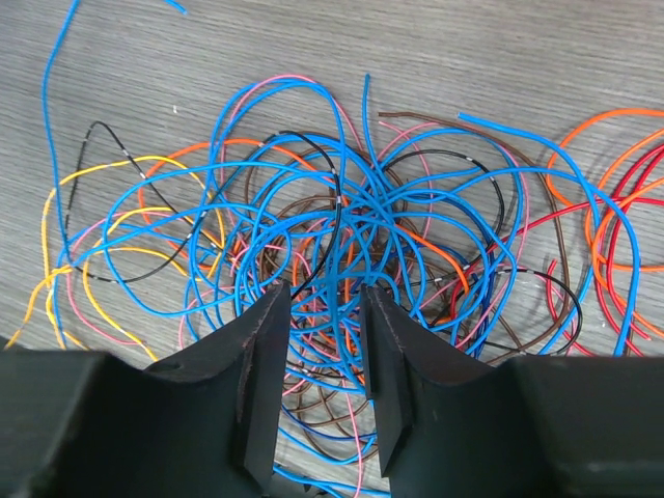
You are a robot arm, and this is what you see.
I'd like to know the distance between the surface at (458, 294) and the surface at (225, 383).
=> 148 millimetres
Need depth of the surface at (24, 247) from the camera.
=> 257 millimetres
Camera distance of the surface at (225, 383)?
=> 60 millimetres
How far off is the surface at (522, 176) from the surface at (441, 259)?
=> 51 millimetres
